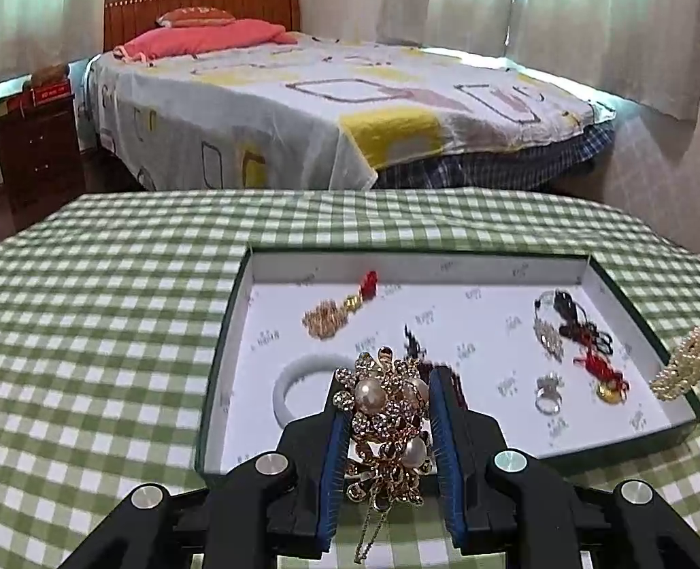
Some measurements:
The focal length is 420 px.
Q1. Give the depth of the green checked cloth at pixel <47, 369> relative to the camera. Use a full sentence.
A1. Judging by eye, the green checked cloth at pixel <47, 369> is 266 millimeters from the camera.

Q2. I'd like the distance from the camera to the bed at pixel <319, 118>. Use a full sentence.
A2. The distance between the camera and the bed at pixel <319, 118> comes out to 603 millimeters.

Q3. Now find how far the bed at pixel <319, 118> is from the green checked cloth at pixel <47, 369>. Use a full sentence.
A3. Taking depth into account, the green checked cloth at pixel <47, 369> and the bed at pixel <319, 118> are 505 millimeters apart.

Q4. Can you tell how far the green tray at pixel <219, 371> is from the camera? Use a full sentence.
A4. Judging by eye, the green tray at pixel <219, 371> is 249 millimeters from the camera.

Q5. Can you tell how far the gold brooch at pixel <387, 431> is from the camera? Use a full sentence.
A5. The camera is separated from the gold brooch at pixel <387, 431> by 108 millimeters.

